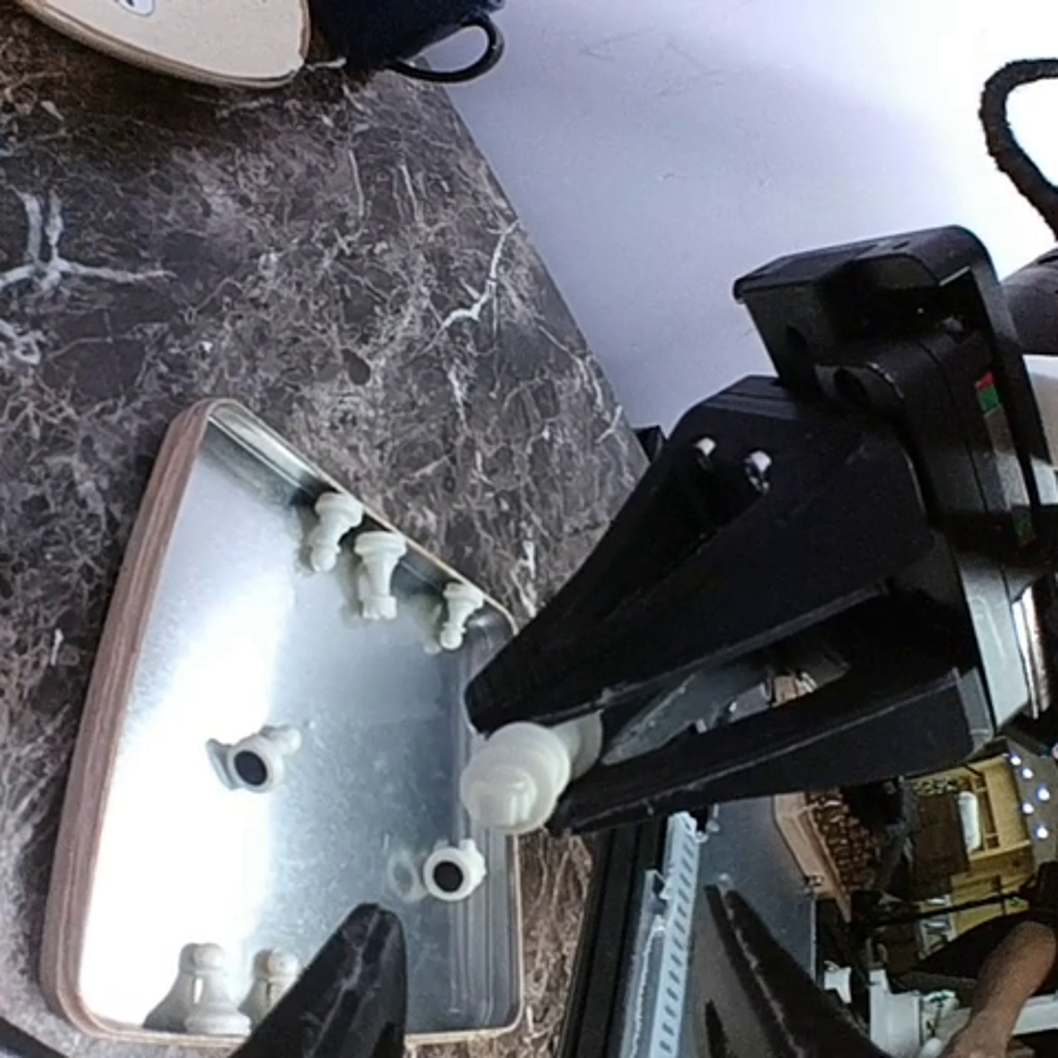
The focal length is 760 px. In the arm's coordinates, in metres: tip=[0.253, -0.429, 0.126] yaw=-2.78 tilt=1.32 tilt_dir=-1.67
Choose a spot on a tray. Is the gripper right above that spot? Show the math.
Tray: at (230, 640)
Spot straight below the gripper: (550, 933)
Error right in the image ≈ 0.016 m (measured parallel to the ground, though from here the point appears left of the landing spot)
Error up in the image ≈ 0.082 m
Image right, in the arm's axes = (cos(yaw), sin(yaw)) = (cos(-2.78), sin(-2.78)) = (-0.935, -0.354)
Image up, in the arm's axes = (-sin(yaw), cos(yaw)) = (0.354, -0.935)
Move = error right · image right + error up · image up = 0.016 · (-0.935, -0.354) + 0.082 · (0.354, -0.935) = (0.014, -0.082) m
Target = tip + move = (0.253, -0.429) + (0.014, -0.082) = (0.267, -0.511) m
Length of the move = √(0.014² + (-0.082)²) = 0.083 m
Lined up (within 0.02 m)? 0.083 ≥ 0.02, so no
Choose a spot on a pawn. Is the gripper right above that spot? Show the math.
Pawn: at (274, 968)
Spot straight below the gripper: (550, 933)
Error right in the image ≈ 0.045 m (measured parallel to the ground, though from here the point appears left of the landing spot)
Error up in the image ≈ -0.004 m
Image right, in the arm's axes = (cos(yaw), sin(yaw)) = (cos(-2.78), sin(-2.78)) = (-0.935, -0.354)
Image up, in the arm's axes = (-sin(yaw), cos(yaw)) = (0.354, -0.935)
Move = error right · image right + error up · image up = 0.045 · (-0.935, -0.354) + (-0.004) · (0.354, -0.935) = (-0.043, -0.012) m
Target = tip + move = (0.253, -0.429) + (-0.043, -0.012) = (0.210, -0.441) m
Length of the move = √((-0.043)² + (-0.012)²) = 0.045 m
Lined up (within 0.02 m)? 0.045 ≥ 0.02, so no
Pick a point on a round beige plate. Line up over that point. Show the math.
Round beige plate: at (214, 42)
Spot straight below the gripper: (550, 933)
Error right in the image ≈ -0.091 m
Error up in the image ≈ 0.283 m
Image right, in the arm's axes = (cos(yaw), sin(yaw)) = (cos(-2.78), sin(-2.78)) = (-0.935, -0.354)
Image up, in the arm's axes = (-sin(yaw), cos(yaw)) = (0.354, -0.935)
Move = error right · image right + error up · image up = -0.091 · (-0.935, -0.354) + 0.283 · (0.354, -0.935) = (0.185, -0.232) m
Target = tip + move = (0.253, -0.429) + (0.185, -0.232) = (0.438, -0.661) m
Length of the move = √(0.185² + (-0.232)²) = 0.297 m
Already lined up (within 0.02 m)? 0.297 ≥ 0.02, so no
